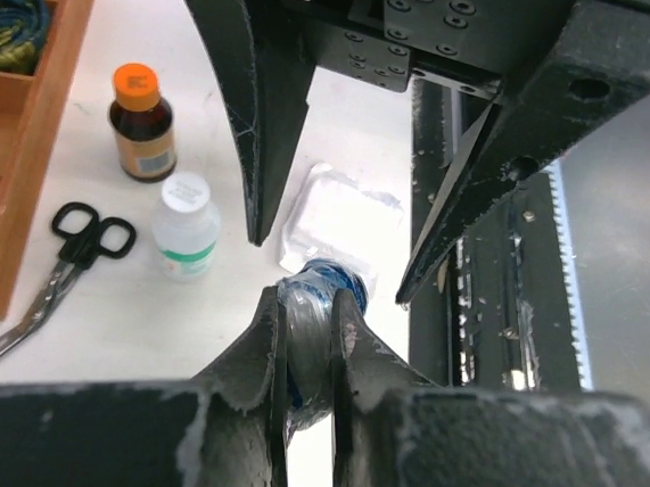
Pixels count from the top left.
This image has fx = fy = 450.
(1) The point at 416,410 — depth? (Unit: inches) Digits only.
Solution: 1.4
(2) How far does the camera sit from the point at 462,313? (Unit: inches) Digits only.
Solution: 15.4
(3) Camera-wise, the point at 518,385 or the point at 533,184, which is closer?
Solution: point at 518,385
